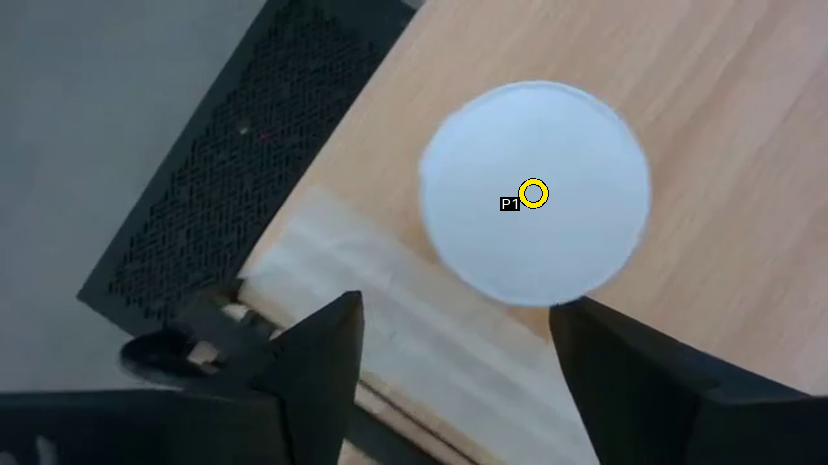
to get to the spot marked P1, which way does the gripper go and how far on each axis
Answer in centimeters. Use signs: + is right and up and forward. 1.2, 3.6, -1.9
